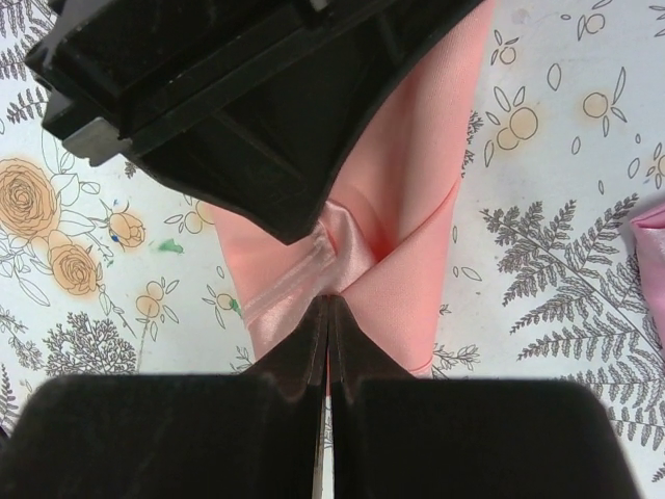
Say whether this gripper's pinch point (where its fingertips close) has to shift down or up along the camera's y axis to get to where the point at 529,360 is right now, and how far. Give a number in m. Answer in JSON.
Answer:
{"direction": "down", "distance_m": 0.026}

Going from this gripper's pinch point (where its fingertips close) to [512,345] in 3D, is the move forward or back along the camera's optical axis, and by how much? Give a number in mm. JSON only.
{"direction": "forward", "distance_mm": 22}

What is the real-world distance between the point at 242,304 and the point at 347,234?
0.057 meters

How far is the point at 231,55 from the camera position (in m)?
0.073

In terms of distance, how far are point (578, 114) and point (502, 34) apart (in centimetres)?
3.9

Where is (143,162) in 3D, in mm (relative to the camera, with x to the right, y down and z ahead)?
(-42, -20, 90)

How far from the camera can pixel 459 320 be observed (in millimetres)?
173

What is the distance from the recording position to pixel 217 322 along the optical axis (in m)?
0.196

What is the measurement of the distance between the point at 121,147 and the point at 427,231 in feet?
0.349

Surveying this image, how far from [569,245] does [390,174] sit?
7.5 centimetres

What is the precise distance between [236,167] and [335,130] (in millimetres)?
29

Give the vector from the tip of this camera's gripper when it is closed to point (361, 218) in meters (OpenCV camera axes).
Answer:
(0.012, -0.033, 0.009)

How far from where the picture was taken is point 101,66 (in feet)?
0.206

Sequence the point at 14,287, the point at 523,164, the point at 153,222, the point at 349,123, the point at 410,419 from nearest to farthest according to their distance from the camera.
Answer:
the point at 410,419 < the point at 349,123 < the point at 523,164 < the point at 153,222 < the point at 14,287

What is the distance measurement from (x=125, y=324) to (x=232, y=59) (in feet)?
0.570

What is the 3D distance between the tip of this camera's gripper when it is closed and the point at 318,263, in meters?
0.019

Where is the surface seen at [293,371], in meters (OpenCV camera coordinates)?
(-0.008, 0.023, 0.080)

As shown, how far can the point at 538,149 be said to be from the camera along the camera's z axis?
150 mm

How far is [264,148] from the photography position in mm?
105

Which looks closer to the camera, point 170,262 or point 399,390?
point 399,390

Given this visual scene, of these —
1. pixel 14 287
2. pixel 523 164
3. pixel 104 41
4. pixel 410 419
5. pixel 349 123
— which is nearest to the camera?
pixel 410 419

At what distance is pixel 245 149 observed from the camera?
0.108 meters

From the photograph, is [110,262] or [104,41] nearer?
[104,41]

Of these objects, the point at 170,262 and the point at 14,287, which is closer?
the point at 170,262

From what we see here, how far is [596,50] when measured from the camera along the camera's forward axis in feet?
0.455

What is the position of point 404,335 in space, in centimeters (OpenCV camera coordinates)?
(2.7, 3.1, 15.5)

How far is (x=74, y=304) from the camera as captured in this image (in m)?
0.209
